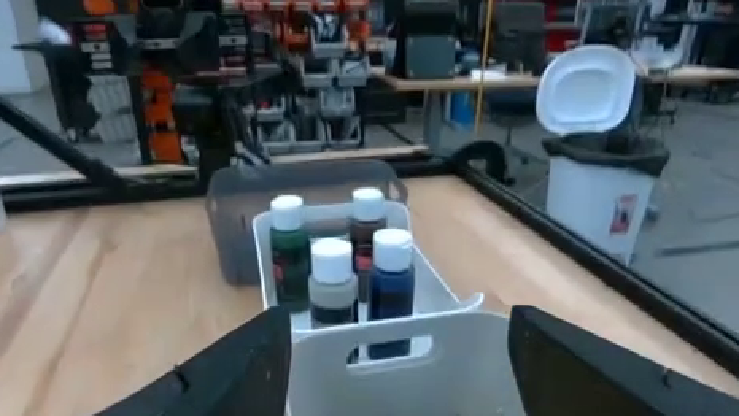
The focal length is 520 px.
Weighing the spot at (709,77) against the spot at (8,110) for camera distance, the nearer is the spot at (8,110).
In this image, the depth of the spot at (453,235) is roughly 2 feet.
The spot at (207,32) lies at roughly 2 feet from the camera.
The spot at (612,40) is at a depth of 11 feet.
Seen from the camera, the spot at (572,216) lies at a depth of 7 feet.
